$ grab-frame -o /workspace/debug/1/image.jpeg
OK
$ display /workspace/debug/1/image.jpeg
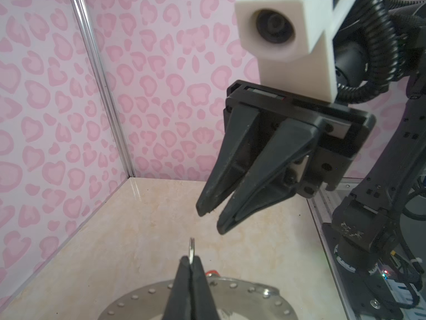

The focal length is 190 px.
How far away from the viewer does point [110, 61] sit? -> 66.7 cm
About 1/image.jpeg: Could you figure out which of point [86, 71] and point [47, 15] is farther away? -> point [86, 71]
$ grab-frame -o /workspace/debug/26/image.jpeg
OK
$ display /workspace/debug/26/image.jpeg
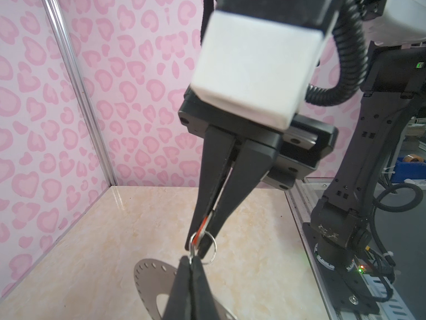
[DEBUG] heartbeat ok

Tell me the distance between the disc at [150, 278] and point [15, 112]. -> 63.1 cm
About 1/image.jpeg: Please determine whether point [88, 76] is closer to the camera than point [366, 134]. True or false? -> false
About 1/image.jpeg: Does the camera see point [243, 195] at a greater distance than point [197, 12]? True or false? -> false
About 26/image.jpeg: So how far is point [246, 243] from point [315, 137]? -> 44.2 cm
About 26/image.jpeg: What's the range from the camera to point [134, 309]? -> 37.5 cm
